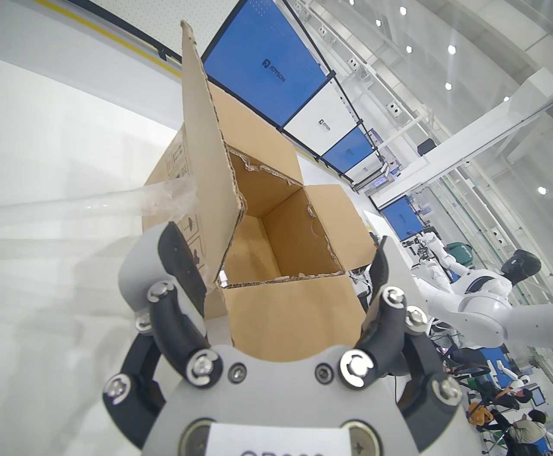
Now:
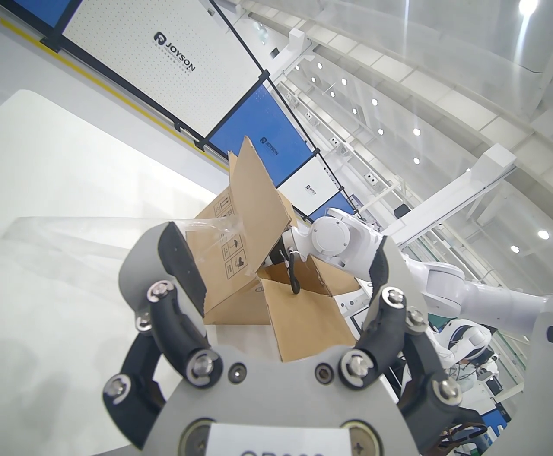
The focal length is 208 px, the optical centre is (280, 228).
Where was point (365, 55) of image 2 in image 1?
out of view
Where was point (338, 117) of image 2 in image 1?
[359, 31]
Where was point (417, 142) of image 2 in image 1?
[451, 63]
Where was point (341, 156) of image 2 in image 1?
[360, 82]
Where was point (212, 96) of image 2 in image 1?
[197, 7]
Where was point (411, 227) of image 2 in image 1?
[434, 165]
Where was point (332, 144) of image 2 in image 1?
[351, 67]
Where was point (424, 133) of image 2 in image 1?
[460, 51]
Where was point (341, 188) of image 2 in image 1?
[359, 121]
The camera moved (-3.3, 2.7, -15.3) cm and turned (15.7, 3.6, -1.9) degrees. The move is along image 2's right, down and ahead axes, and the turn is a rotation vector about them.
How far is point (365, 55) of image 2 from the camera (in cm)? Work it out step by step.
Match in image 1: out of view, so can't triangulate
Depth by eye ~ 697.7 cm
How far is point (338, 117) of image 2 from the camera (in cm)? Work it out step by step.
Match in image 1: (359, 31)
Lens distortion: too large to triangulate
Depth by eye ~ 819.9 cm
